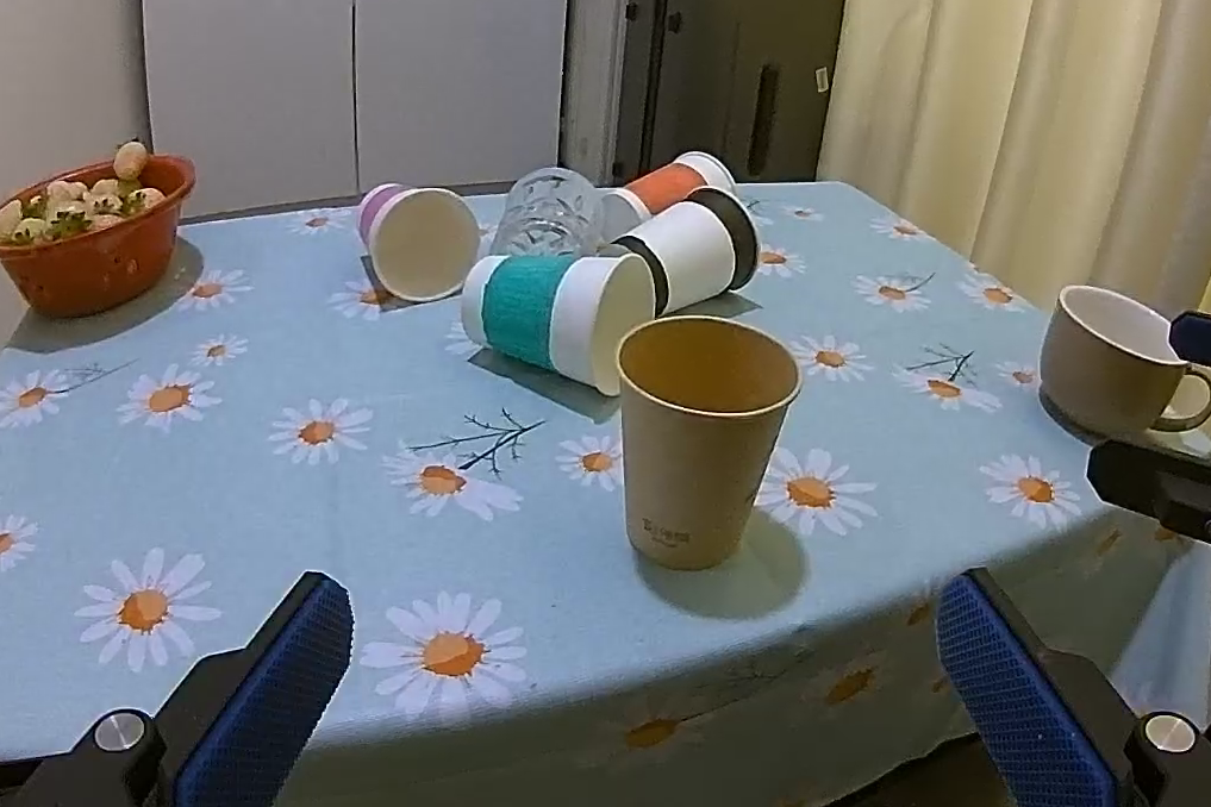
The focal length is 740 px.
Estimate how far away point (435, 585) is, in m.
0.277
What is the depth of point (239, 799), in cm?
7.0
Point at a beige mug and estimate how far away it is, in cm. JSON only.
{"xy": [1111, 366], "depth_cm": 37.4}
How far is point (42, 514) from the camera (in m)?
0.263
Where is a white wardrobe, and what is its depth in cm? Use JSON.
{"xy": [311, 16], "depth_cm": 137.9}
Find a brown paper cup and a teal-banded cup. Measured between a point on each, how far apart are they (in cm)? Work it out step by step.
Brown paper cup: pixel (721, 435), depth: about 25.1 cm
Teal-banded cup: pixel (549, 312), depth: about 37.3 cm
Gap across the image: about 9.2 cm
Depth gap = 37.3 - 25.1 = 12.2 cm
Straight-line distance = sqrt(gap across the image^2 + depth gap^2) = sqrt(9.2^2 + 12.2^2) = 15.3 cm
